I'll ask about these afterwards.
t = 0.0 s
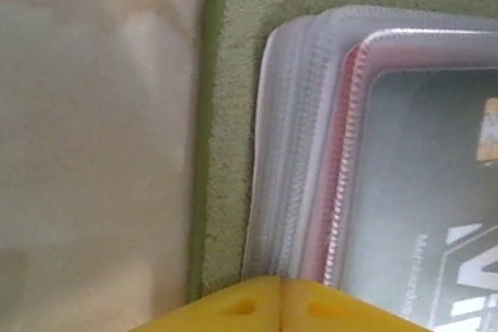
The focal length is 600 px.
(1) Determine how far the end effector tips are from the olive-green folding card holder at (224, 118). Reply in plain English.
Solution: The separation between the fingertips and the olive-green folding card holder at (224, 118) measures 33 millimetres.
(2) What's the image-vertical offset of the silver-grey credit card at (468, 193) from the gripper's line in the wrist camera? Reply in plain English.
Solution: The TCP, moving up or down in the tool frame to center on the silver-grey credit card at (468, 193), needs to go 14 millimetres up.
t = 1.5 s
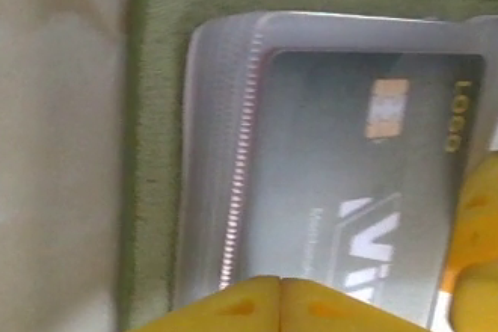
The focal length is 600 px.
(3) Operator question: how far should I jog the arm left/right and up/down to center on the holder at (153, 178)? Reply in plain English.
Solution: Pointing the fingers straight at the holder at (153, 178) calls for a shift of 21 millimetres to the left and 17 millimetres up.
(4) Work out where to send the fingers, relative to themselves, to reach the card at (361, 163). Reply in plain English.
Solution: The hand-frame displacement from the fingertips to the card at (361, 163) is 14 millimetres to the right, 14 millimetres up and 21 millimetres forward.
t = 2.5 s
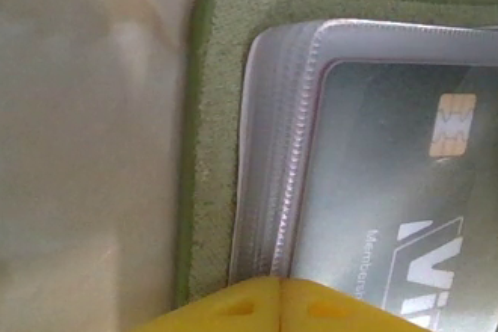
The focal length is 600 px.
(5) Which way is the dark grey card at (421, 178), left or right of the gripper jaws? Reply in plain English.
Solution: With respect to the fingers, the dark grey card at (421, 178) is located on the right.
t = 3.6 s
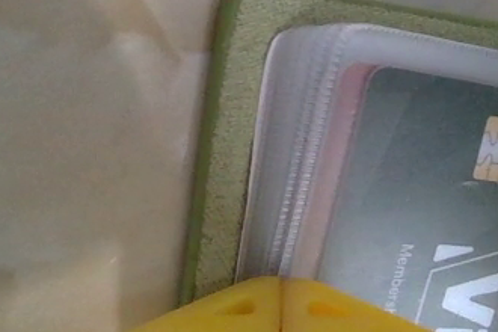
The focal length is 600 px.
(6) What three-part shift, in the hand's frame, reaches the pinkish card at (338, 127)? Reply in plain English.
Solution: Relative to the jaws and in their own frame, the pinkish card at (338, 127) is 9 millimetres to the right, 28 millimetres up and 9 millimetres forward.
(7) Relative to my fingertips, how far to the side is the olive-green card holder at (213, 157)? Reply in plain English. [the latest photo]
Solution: Taken left-right from the claw, the olive-green card holder at (213, 157) is located 10 millimetres to the left.
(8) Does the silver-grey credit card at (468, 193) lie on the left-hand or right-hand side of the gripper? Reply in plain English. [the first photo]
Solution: The side of the gripper that the silver-grey credit card at (468, 193) is on is the right.
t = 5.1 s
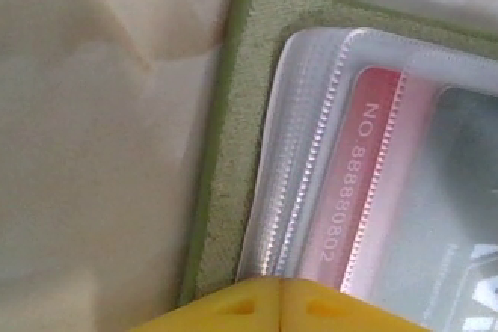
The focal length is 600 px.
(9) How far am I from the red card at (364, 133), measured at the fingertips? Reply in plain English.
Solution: The red card at (364, 133) lies roughly 31 millimetres from the fingertips.
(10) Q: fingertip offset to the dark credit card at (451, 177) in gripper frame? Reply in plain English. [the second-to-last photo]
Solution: I can touch the dark credit card at (451, 177) with my fingertips by moving 29 millimetres to the right, 16 millimetres up and 14 millimetres forward.
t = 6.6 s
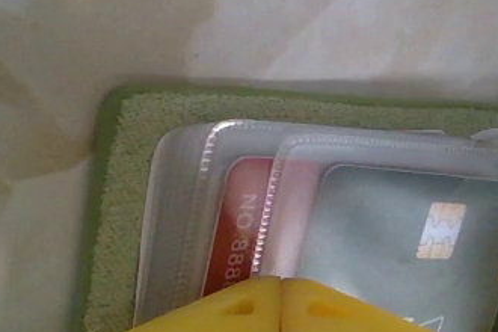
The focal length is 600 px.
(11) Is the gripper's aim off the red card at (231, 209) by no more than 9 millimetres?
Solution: No.
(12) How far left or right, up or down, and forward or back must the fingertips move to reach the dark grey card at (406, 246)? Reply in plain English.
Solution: The move that takes the tool tip to the dark grey card at (406, 246), in its own frame, is 22 millimetres to the right, 3 millimetres up and 12 millimetres forward.
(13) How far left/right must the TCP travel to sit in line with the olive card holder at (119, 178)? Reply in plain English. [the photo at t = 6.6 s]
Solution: With respect to the gripper tips, the lateral displacement of the olive card holder at (119, 178) is 22 millimetres to the left.
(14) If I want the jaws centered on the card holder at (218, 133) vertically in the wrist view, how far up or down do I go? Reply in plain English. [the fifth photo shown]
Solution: In the tool frame, the up-or-down offset from the tool line to the card holder at (218, 133) is 29 millimetres up.
